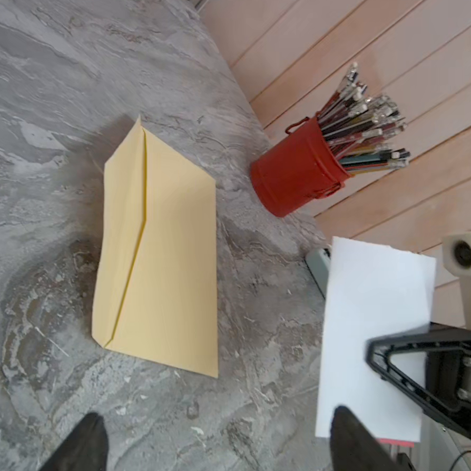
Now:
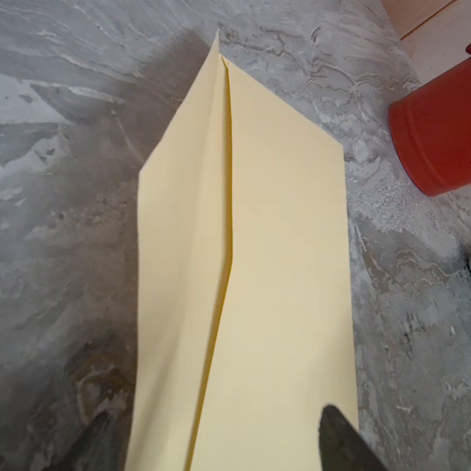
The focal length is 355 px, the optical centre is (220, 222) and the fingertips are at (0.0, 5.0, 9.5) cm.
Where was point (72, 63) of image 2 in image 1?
[68, 125]
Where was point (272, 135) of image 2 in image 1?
[170, 167]
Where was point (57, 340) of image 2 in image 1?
[65, 235]
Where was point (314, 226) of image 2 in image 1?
[194, 216]
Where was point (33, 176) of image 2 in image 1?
[53, 170]
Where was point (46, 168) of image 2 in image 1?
[59, 168]
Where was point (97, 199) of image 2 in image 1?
[80, 184]
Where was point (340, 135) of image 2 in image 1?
[214, 174]
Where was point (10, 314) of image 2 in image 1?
[46, 221]
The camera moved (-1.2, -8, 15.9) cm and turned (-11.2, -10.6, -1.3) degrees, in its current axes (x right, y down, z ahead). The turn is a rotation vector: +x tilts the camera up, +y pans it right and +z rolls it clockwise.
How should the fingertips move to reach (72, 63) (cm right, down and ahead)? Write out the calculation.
Match in image 1: (68, 125)
Lens distortion: small
Corrected for the turn = (68, 125) rotated by (11.2, 10.6, 1.3) degrees = (136, 51)
Shift in x = 136 - 72 = 64 px
Pixels from centre = 136 - 220 = -84 px
Depth = (focal length × move right - pixels from centre × move ahead) / shift = (355 × (-1.2) - (-84) × 15.9) / 64 = (-426 - (-1335.6)) / 64 = 909.6 / 64 = 14.2 cm
Right of the camera ≈ -5.9 cm
Down from the camera ≈ -6.0 cm
From the fingertips = (right, down, depth) - fingertips = (-5.9, -6.0, 14.2) - (0.0, 5.0, 9.5) = (-5.9, -11.0, 4.7) cm
Between the fingers? no
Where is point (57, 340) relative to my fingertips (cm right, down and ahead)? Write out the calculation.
Match in image 1: (65, 235)
Lens distortion: small
Corrected for the turn = (65, 235) rotated by (11.2, 10.6, 1.3) degrees = (137, 164)
Shift in y = 164 - 340 = -176 px
Pixels from centre = 164 - 222 = -58 px
Depth = (focal length × move down - pixels from centre × move ahead) / shift = (355 × (-8) - (-58) × 15.9) / (-176) = (-2840 - (-922.2)) / (-176) = -1917.8 / (-176) = 10.9 cm
Right of the camera ≈ -5.0 cm
Down from the camera ≈ 3.4 cm
From the fingertips = (right, down, depth) - fingertips = (-5.0, 3.4, 10.9) - (0.0, 5.0, 9.5) = (-5.0, -1.6, 1.4) cm
Between the fingers? no
